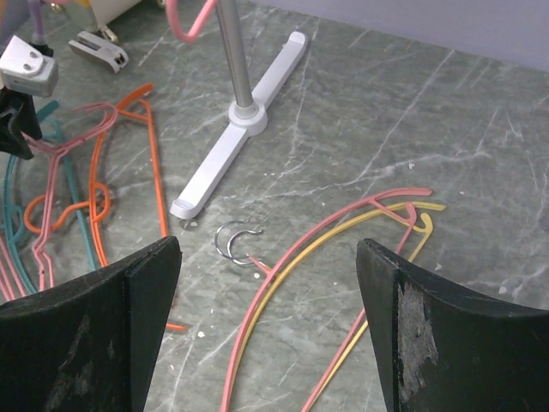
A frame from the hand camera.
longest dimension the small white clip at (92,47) My estimate is 98 mm.
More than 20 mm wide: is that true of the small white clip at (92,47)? Yes.
